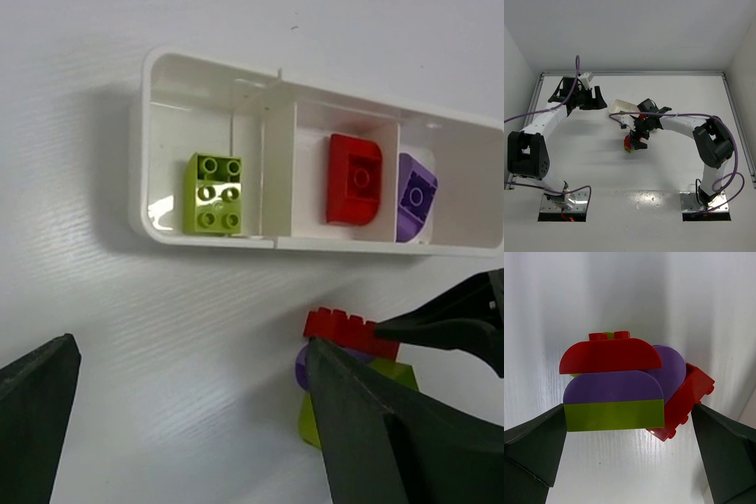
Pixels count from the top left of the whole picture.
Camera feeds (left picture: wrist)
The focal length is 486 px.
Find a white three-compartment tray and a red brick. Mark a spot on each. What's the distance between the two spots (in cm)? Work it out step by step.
White three-compartment tray: at (325, 243), depth ≈ 28.3 cm
Red brick: at (356, 178), depth ≈ 34.2 cm
Offset in the image plane ≈ 6.3 cm
Depth offset = 34.2 - 28.3 = 5.9 cm
Total distance = sqrt(offset in the image plane^2 + depth offset^2) = sqrt(6.3^2 + 5.9^2) = 8.6 cm
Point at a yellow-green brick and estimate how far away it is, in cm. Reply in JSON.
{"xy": [213, 194], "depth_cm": 29.2}
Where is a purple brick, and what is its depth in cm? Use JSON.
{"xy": [416, 194], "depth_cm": 36.2}
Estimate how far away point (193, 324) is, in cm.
31.5
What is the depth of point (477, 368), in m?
0.437
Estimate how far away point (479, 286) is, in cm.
28.6
